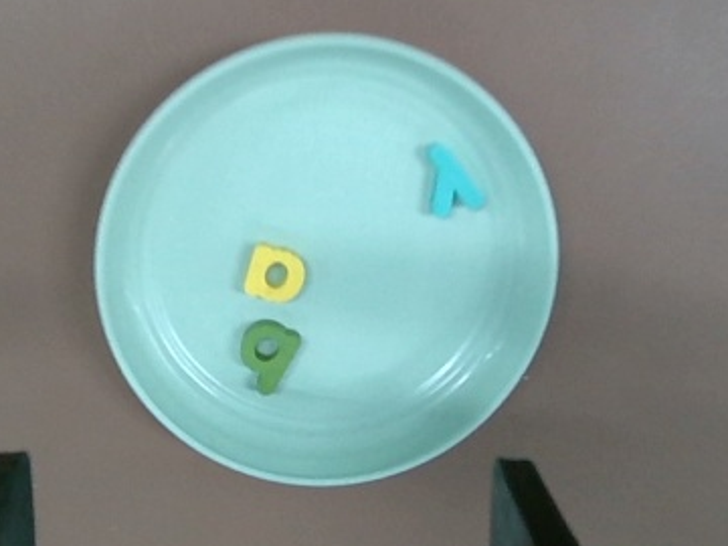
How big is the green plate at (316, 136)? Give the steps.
Physical span ≈ 20.2 cm
Edge pixels: (162, 423), (490, 96)
Span in the image = sqrt((490 - 162)^2 + (423 - 96)^2) = 463 px
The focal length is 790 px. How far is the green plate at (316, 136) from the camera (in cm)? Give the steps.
Depth = focal length * physical span / span in the image = 790 * 20.2 / 463 = 34.5 cm
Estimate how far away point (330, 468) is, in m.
0.36
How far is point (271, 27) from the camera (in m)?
0.34
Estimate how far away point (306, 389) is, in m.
0.37
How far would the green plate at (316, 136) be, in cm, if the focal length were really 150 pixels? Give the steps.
Depth = focal length * physical span / span in the image = 150 * 20.2 / 463 = 6.5 cm
